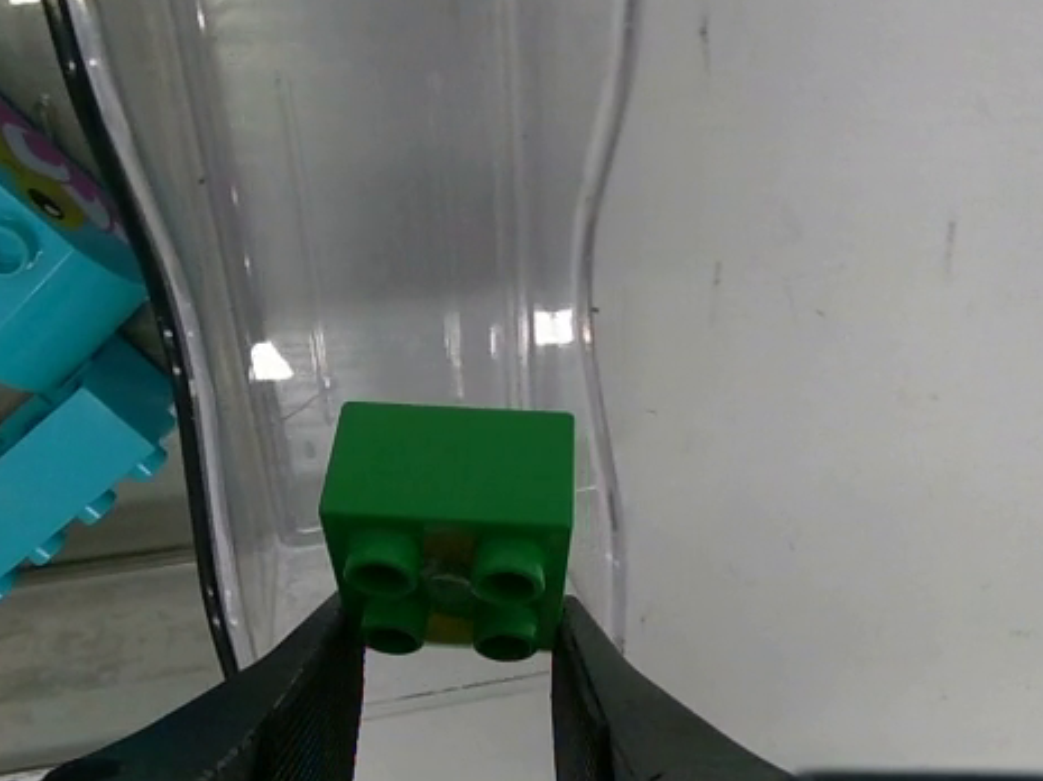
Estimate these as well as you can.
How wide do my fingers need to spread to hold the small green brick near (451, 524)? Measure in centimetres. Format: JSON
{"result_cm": 3.1}
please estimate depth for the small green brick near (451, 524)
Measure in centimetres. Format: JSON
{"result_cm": 10.7}
